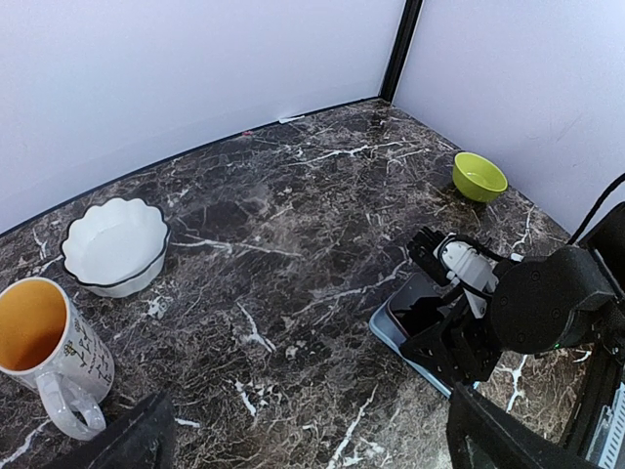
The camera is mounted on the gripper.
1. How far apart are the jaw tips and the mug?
21.5 centimeters
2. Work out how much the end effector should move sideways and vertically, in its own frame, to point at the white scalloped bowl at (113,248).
left: 24.6 centimeters / down: 8.1 centimeters
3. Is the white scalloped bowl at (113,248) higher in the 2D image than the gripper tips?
yes
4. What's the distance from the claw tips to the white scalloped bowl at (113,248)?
37.7 centimeters
